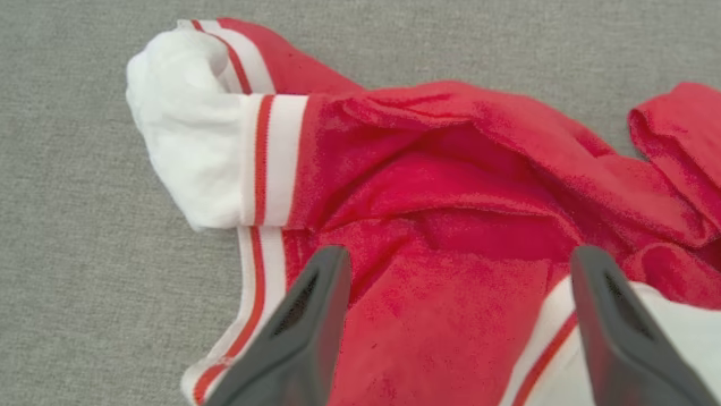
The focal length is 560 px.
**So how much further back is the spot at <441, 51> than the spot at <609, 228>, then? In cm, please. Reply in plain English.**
The distance from the camera to the spot at <441, 51> exceeds that to the spot at <609, 228> by 8.2 cm.

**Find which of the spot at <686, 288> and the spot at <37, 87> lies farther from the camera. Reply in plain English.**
Between the spot at <686, 288> and the spot at <37, 87>, the object deeper in the scene is the spot at <37, 87>.

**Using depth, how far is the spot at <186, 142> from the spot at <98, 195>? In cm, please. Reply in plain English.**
The Euclidean distance from the spot at <186, 142> to the spot at <98, 195> measures 8.9 cm.

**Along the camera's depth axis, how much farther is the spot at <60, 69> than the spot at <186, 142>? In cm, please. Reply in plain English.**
Along the optical axis, the spot at <60, 69> is offset behind the spot at <186, 142> by 10.5 cm.

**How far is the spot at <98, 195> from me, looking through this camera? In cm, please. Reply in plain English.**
The depth at the spot at <98, 195> is 25.5 cm.

